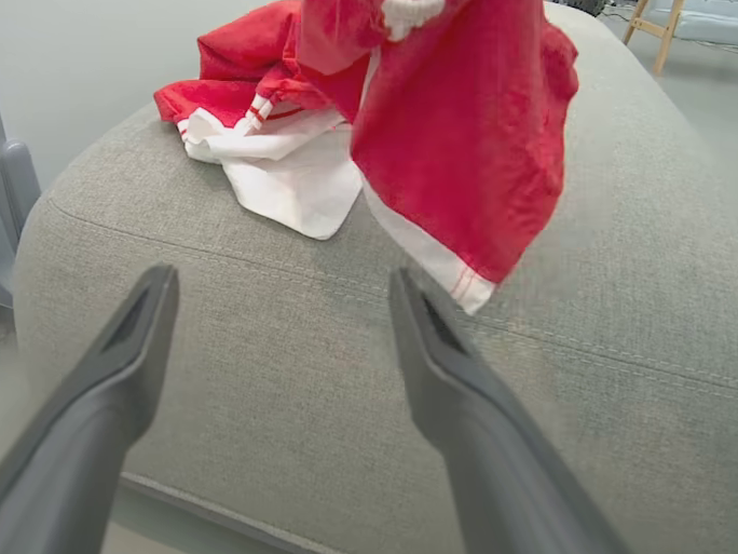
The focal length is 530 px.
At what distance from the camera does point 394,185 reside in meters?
0.251

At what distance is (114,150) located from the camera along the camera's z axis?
0.359 meters

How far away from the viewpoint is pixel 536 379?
0.295m

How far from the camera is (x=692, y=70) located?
254.1cm

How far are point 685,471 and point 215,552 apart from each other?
0.383 metres

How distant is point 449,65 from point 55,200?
0.915 ft

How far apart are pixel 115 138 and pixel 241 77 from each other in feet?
0.359

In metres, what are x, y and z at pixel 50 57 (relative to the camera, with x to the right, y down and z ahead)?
(-0.401, -0.281, 0.592)

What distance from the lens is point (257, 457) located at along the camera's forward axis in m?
0.339

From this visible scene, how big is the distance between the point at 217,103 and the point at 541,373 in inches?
11.08

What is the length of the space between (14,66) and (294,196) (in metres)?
0.476

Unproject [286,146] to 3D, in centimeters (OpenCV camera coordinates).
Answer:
(-5.2, -8.4, 32.9)

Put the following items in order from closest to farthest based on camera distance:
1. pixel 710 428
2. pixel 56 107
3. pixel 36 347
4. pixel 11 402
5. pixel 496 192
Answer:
pixel 496 192 < pixel 710 428 < pixel 36 347 < pixel 11 402 < pixel 56 107

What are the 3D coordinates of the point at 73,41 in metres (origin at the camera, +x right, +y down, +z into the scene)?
(-0.389, -0.316, 0.625)

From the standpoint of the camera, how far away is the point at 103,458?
0.066m

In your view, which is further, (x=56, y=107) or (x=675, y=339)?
(x=56, y=107)

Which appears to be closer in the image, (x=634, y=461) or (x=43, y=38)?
(x=634, y=461)

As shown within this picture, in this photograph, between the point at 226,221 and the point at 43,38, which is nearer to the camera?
the point at 226,221

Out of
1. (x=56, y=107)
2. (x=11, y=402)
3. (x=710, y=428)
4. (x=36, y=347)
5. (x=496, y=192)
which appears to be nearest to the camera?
(x=496, y=192)

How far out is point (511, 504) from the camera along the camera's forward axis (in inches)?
2.66

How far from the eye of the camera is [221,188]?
1.080ft

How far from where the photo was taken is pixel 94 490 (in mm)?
63

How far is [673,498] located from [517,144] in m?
0.208
